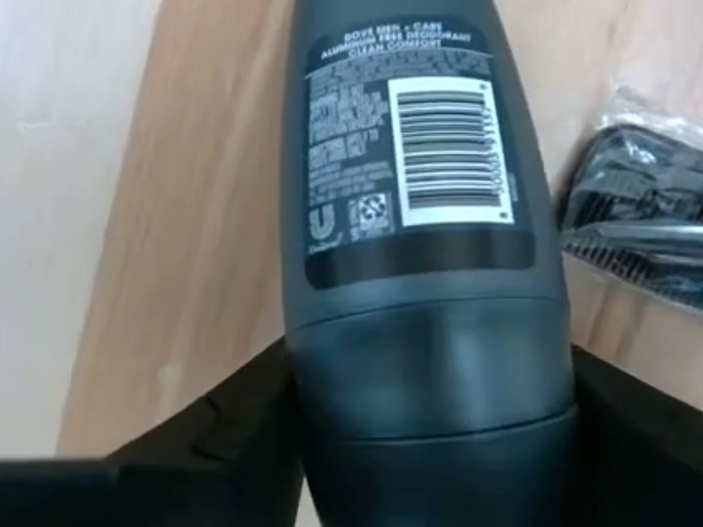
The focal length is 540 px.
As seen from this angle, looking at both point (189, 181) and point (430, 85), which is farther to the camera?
point (189, 181)

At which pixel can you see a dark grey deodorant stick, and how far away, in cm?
(412,176), 7.6 cm

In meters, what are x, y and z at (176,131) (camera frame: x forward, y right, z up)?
(0.109, -0.035, 0.026)

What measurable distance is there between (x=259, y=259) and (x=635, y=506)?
0.08 metres

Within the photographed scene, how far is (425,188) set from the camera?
0.07 metres

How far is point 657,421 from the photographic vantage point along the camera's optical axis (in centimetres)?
6.6

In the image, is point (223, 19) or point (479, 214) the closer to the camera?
point (479, 214)

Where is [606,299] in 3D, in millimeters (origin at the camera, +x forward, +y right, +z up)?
(107, 52, -7)

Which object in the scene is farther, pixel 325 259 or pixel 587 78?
pixel 587 78

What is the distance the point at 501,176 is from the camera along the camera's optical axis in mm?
77

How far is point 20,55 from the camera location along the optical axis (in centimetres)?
10.9

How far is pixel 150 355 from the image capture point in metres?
0.11

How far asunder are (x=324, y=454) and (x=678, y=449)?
4.6 cm

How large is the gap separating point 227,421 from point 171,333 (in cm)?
5.0

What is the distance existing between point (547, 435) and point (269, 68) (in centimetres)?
8.3

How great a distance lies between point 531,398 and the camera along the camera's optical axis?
73 millimetres

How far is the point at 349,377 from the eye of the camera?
0.247 feet

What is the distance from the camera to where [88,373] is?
115 mm
